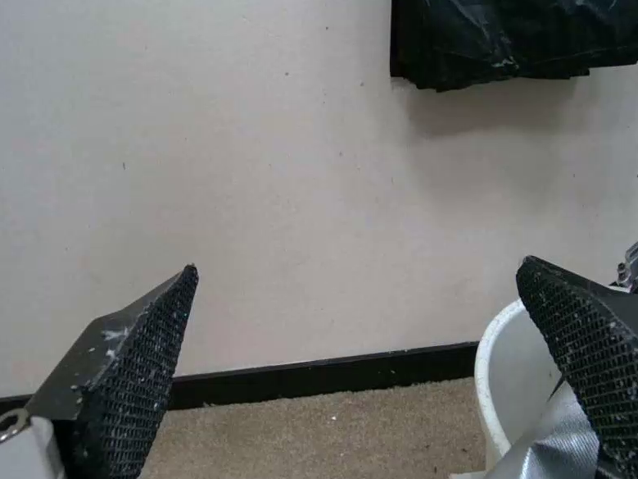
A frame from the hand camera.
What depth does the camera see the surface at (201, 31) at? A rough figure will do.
560 millimetres
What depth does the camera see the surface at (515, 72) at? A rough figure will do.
509 millimetres
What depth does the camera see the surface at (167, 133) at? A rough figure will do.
602 millimetres
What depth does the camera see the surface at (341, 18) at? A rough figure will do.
553 millimetres
